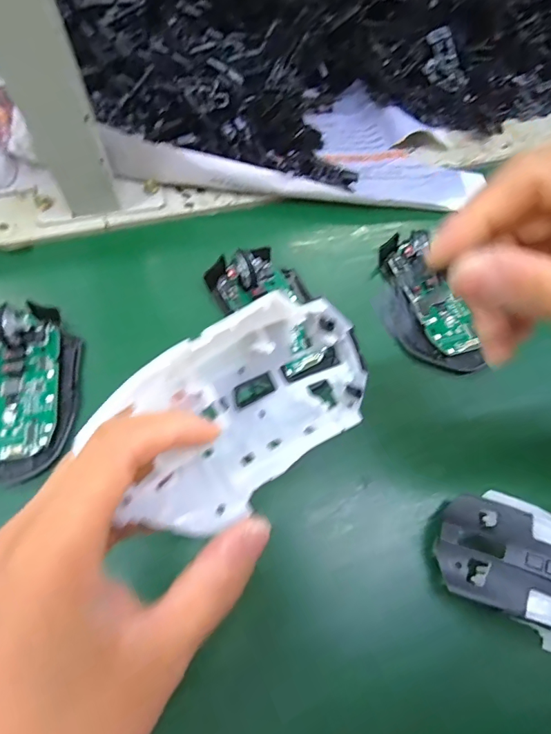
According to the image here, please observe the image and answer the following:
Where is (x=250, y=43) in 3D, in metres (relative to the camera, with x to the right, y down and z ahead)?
(-0.024, -0.312, 0.417)

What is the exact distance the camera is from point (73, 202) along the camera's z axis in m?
0.321

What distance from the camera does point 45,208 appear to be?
33.5 cm

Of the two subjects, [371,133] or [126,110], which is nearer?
[126,110]

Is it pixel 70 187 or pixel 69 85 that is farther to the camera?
pixel 70 187

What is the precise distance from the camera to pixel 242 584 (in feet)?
0.482

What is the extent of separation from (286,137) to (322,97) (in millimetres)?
86

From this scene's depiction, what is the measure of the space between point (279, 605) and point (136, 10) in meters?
0.470

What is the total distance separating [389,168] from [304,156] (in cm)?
7.6

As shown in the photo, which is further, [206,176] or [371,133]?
[371,133]

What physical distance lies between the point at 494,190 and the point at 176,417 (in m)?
0.128

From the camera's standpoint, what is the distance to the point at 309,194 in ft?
1.140

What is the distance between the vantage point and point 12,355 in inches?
10.74

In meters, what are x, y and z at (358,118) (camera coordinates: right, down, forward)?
(0.077, -0.231, 0.402)

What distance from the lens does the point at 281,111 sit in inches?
14.31

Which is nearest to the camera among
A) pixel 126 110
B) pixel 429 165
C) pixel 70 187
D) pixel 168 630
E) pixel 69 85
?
pixel 168 630

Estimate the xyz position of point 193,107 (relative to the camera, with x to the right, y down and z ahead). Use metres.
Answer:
(-0.067, -0.212, 0.353)

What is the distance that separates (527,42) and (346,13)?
19.5cm

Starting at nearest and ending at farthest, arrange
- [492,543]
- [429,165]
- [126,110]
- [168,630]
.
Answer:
[168,630], [492,543], [126,110], [429,165]

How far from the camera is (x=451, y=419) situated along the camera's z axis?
0.302 m

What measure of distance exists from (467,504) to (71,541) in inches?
8.52

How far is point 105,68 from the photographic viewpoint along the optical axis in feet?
1.121

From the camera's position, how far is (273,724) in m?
0.244
